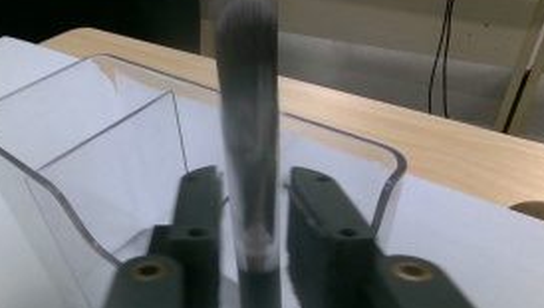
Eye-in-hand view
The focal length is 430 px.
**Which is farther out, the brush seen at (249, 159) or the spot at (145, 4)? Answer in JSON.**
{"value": "spot at (145, 4)"}

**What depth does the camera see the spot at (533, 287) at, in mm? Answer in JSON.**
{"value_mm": 195}

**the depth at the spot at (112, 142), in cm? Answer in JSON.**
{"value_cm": 13.5}

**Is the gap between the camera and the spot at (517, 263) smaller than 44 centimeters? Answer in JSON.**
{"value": true}

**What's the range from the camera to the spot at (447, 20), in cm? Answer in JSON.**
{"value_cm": 122.0}

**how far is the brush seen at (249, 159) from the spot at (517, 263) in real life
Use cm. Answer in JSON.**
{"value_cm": 16.8}

